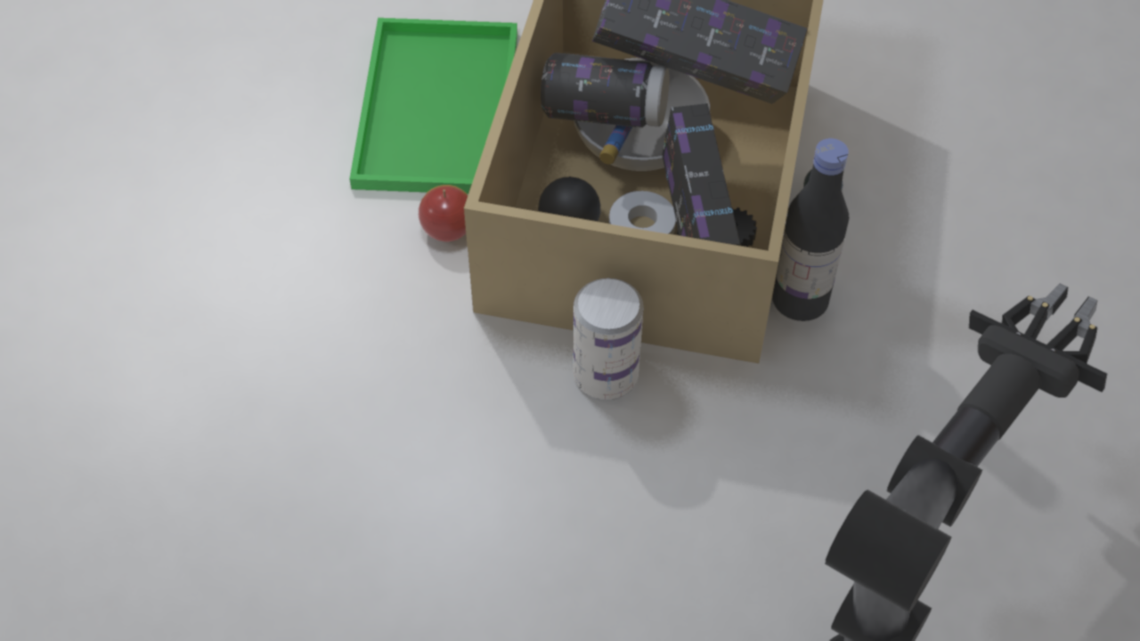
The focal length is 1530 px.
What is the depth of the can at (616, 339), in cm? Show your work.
Actual size: about 6.4 cm
Endpoints: (574, 339), (640, 339)
Size in the image = 640 - 574 = 66 px
Depth = focal length * actual size / size in the image = 1530 * 6.4 / 66 = 148.4 cm
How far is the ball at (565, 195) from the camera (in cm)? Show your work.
Actual size: about 6.1 cm
Endpoints: (542, 192), (599, 201)
Size in the image = sqrt((599 - 542)^2 + (201 - 192)^2) = 58 px
Depth = focal length * actual size / size in the image = 1530 * 6.1 / 58 = 160.9 cm
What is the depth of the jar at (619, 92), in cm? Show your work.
Actual size: about 13.3 cm
Endpoints: (542, 84), (667, 97)
Size in the image = sqrt((667 - 542)^2 + (97 - 84)^2) = 126 px
Depth = focal length * actual size / size in the image = 1530 * 13.3 / 126 = 161.5 cm
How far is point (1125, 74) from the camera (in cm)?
179.1
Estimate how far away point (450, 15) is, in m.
1.844
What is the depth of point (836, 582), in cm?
141.3
